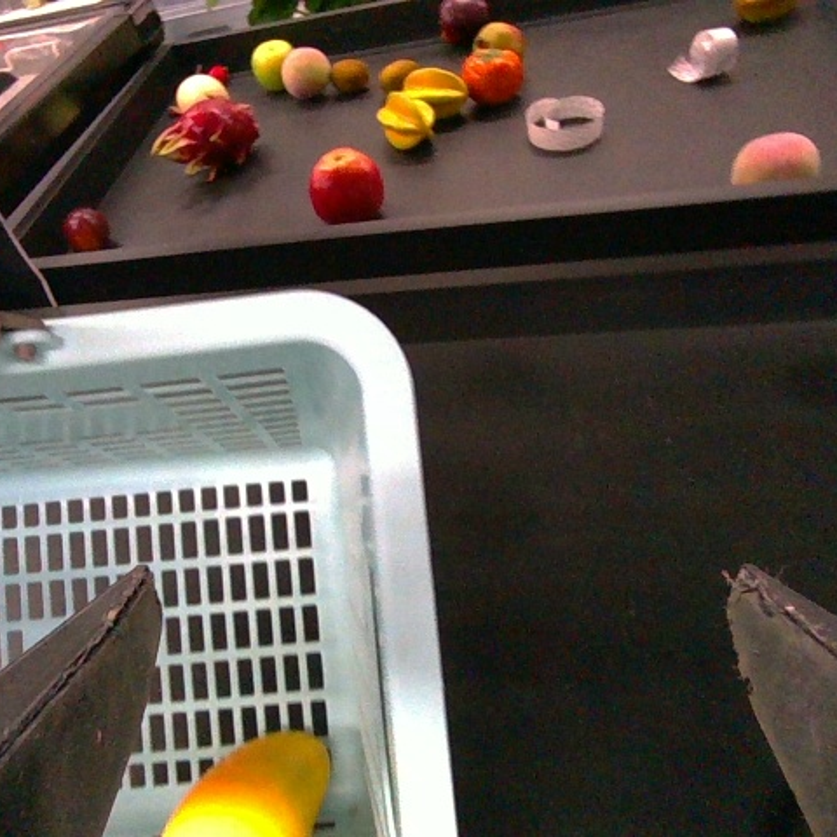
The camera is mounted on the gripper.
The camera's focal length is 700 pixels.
how much further does the gripper need to advance to be level with the mango
=> Around 12cm.
L/R offset to the mango from the tips?
=> 7cm to the left.
How far is the mango displaced vertically from the end effector's aim, in the end effector frame?
=> 24cm down.
